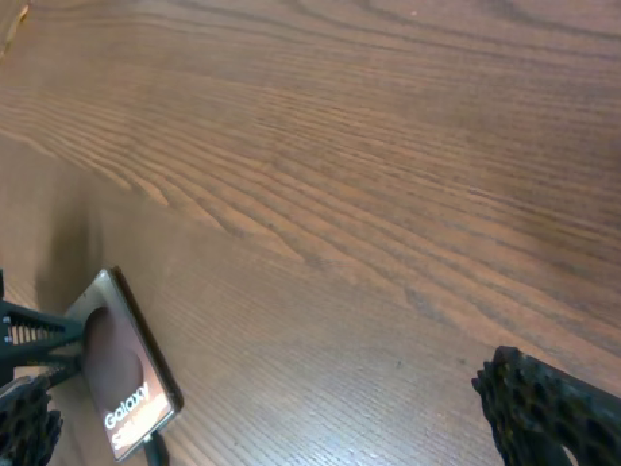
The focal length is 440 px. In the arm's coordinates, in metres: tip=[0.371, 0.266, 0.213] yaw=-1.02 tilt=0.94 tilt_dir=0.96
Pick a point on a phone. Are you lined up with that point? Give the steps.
Phone: pixel (126, 372)
Where the gripper would land if lowered straight down: (419, 419)
Error right in the picture ≈ -0.240 m
Error up in the picture ≈ 0.039 m
Picture right, in the arm's axes = (cos(yaw), sin(yaw)) = (cos(-1.02), sin(-1.02)) = (0.523, -0.852)
Picture up, in the arm's axes = (-sin(yaw), cos(yaw)) = (0.852, 0.523)
Move = error right × picture right + error up × picture up = -0.240 × (0.523, -0.852) + 0.039 × (0.852, 0.523) = (-0.092, 0.225) m
New position = tip + move = (0.371, 0.266) + (-0.092, 0.225) = (0.279, 0.491) m
Distance to move = √((-0.092)² + 0.225²) = 0.243 m
Lined up (within 0.02 m)? 0.243 ≥ 0.02, so no
